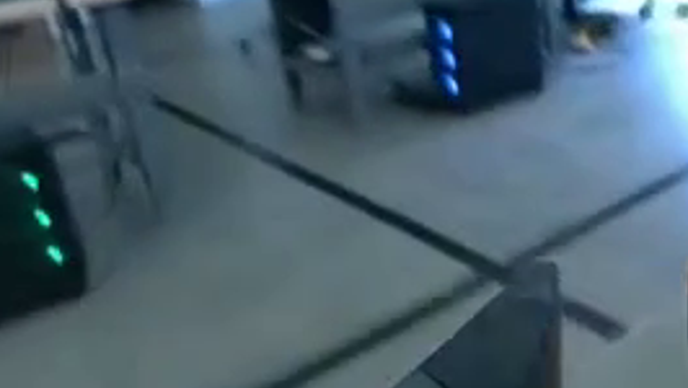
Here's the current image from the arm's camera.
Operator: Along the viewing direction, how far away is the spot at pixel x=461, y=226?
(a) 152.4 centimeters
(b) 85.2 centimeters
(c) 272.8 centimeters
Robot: (c) 272.8 centimeters
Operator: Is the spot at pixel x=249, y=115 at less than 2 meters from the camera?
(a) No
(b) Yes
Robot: (a) No
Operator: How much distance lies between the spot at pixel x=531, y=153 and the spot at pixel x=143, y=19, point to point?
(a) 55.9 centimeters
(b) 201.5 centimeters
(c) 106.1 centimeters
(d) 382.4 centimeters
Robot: (d) 382.4 centimeters
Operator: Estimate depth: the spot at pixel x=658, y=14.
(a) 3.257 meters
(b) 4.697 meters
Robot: (b) 4.697 meters
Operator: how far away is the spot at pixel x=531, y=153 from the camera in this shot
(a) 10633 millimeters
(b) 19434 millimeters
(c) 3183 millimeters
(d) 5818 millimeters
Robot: (c) 3183 millimeters
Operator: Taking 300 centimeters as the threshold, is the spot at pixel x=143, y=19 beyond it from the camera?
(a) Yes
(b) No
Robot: (a) Yes
